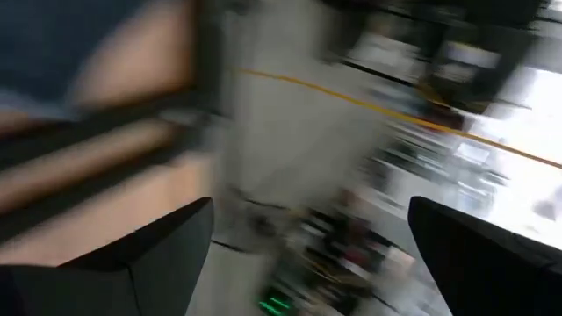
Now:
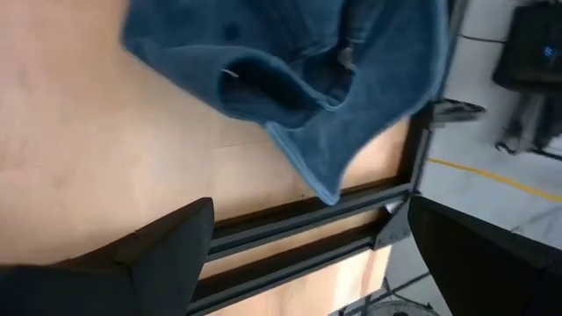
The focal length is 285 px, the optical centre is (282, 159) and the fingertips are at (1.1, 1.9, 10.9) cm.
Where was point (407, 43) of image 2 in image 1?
out of view
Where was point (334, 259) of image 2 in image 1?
[116, 186]
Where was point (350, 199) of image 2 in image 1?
[113, 114]
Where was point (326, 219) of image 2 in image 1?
[79, 141]
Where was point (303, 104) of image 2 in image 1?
out of view
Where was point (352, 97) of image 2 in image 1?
out of view
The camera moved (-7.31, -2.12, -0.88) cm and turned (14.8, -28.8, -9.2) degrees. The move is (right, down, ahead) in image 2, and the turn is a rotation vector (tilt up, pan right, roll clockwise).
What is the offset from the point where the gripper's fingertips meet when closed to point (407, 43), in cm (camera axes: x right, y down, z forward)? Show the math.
In image 1: out of view, so can't triangulate
Depth by eye ≈ 20.3 cm
Right of the camera ≈ 9.1 cm
Down from the camera ≈ -8.4 cm
Offset = (right, down, depth) - fingertips = (9.1, -8.4, 20.3) - (1.1, 1.9, 10.9) = (8.0, -10.3, 9.4) cm
Between the fingers? no
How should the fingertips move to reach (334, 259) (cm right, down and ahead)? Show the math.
In image 1: (116, 186)
Lens distortion: small
With the camera's turn undone = (116, 186) rotated by (-14.8, 28.8, 9.2) degrees = (264, 241)
Shift in x = 264 - 334 = -70 px
Pixels from centre = 264 - 282 = -18 px
Depth = (focal length * move right - pixels from centre * move ahead) / shift = (285 * (-7.31) - (-18) * (-0.88)) / (-70) = (-2083.35 - 15.84) / (-70) = -2099.19 / (-70) = 30.0 cm
Right of the camera = (x - centre x) * depth / focal length = (334 - 282) * 30.0 / 285 = 5.5 cm
Down from the camera = (y - centre y) * depth / focal length = (259 - 159) * 30.0 / 285 = 10.5 cm
Offset = (right, down, depth) - fingertips = (5.5, 10.5, 30.0) - (1.1, 1.9, 10.9) = (4.4, 8.6, 19.1) cm
Between the fingers? no
